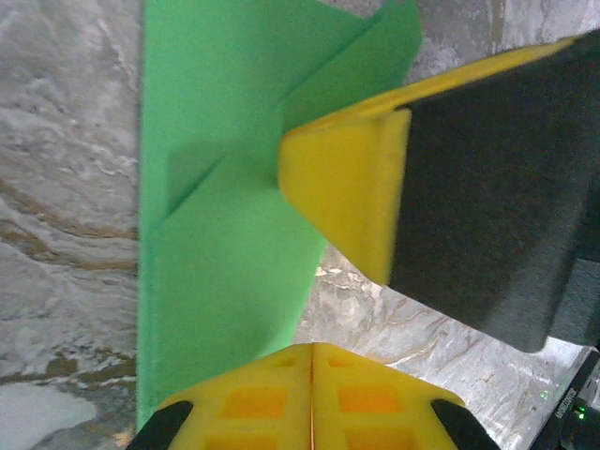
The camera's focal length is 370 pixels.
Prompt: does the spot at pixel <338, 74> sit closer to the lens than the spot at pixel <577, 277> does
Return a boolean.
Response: false

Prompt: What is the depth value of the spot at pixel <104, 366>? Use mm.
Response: 80

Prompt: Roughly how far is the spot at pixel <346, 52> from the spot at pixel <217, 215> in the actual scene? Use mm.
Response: 59

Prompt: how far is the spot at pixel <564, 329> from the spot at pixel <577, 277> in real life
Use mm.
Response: 12

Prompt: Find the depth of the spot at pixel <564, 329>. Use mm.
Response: 71

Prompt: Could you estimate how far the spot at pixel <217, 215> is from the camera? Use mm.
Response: 89

